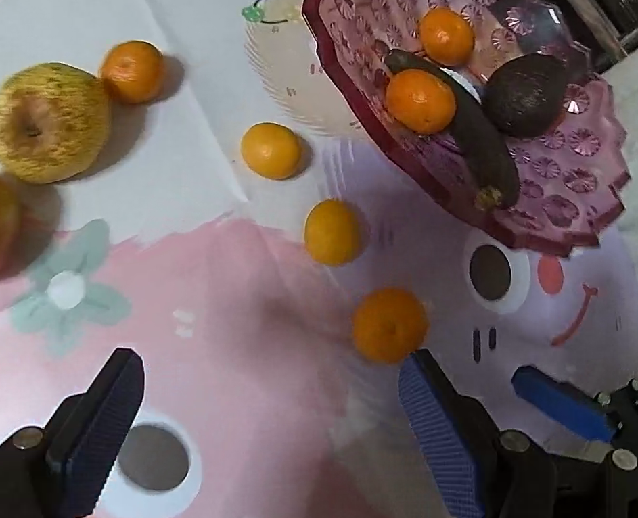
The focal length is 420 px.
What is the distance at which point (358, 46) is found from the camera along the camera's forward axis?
9.76 inches

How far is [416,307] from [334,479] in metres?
0.109

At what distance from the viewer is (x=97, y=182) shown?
21.1cm

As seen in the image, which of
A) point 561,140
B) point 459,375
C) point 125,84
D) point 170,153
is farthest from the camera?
point 561,140

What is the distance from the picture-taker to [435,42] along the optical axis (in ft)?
0.905

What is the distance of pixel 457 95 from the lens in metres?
0.260

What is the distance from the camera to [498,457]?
7.4 centimetres

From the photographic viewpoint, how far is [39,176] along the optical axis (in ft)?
0.575

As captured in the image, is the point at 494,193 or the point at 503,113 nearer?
the point at 494,193

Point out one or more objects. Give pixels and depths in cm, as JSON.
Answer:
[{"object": "yellow apple", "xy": [47, 123], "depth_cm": 16.4}, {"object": "dark banana", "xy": [479, 142], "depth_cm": 25.1}, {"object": "avocado", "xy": [526, 95], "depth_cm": 23.5}]

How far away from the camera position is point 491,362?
26.2 centimetres

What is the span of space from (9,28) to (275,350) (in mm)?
299

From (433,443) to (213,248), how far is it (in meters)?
0.166

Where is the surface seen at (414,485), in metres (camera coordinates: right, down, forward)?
(0.064, 0.142, 0.230)

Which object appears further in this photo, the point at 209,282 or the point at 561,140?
the point at 561,140

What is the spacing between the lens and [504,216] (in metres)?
0.216

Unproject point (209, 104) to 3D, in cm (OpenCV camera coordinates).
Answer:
(-6.7, -9.7, 24.0)

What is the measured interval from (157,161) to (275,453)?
7.04 inches
